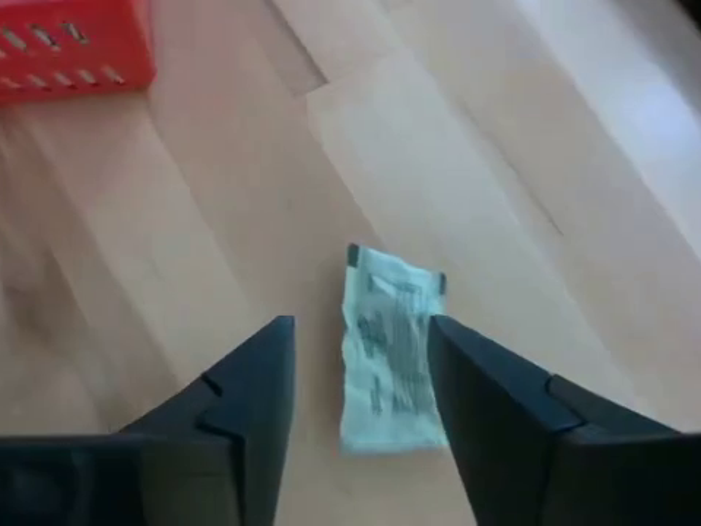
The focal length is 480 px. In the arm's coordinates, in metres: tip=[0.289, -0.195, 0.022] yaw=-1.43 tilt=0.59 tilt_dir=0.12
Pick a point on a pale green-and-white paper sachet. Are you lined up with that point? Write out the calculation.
Pale green-and-white paper sachet: pixel (389, 348)
Going straight down, the gripper lands at: (363, 346)
Gap right in the picture ≈ 0.007 m
Gap up in the picture ≈ -0.001 m
Picture right, in the arm's axes = (cos(yaw), sin(yaw)) = (cos(-1.43), sin(-1.43)) = (0.140, -0.990)
Picture up, in the arm's axes = (-sin(yaw), cos(yaw)) = (0.990, 0.140)
Move = gap right · picture right + gap up · picture up = 0.007 · (0.140, -0.990) + (-0.001) · (0.990, 0.140) = (0.000, -0.007) m
Target = tip + move = (0.289, -0.195) + (0.000, -0.007) = (0.289, -0.202) m
Length of the move = √(0.000² + (-0.007)²) = 0.007 m
Lined up (within 0.02 m)? 0.007 < 0.02, so yes
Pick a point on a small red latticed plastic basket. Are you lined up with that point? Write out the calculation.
Small red latticed plastic basket: pixel (2, 51)
Going straight down, the gripper lands at: (363, 346)
Gap right in the picture ≈ -0.091 m
Gap up in the picture ≈ 0.069 m
Picture right, in the arm's axes = (cos(yaw), sin(yaw)) = (cos(-1.43), sin(-1.43)) = (0.140, -0.990)
Picture up, in the arm's axes = (-sin(yaw), cos(yaw)) = (0.990, 0.140)
Move = gap right · picture right + gap up · picture up = -0.091 · (0.140, -0.990) + 0.069 · (0.990, 0.140) = (0.056, 0.100) m
Target = tip + move = (0.289, -0.195) + (0.056, 0.100) = (0.345, -0.095) m
Length of the move = √(0.056² + 0.100²) = 0.115 m
Lined up (within 0.02 m)? 0.115 ≥ 0.02, so no
